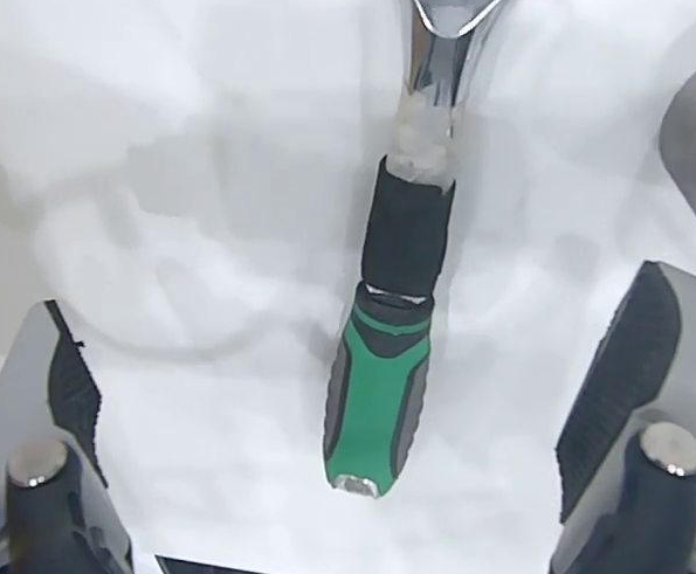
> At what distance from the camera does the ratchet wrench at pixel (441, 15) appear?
4.0 inches
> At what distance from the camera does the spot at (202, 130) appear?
5.7 inches
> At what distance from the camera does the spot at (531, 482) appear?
8.2 inches
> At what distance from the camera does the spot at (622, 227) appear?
5.5 inches
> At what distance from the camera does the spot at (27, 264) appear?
7.4 inches
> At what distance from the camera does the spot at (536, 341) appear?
6.6 inches
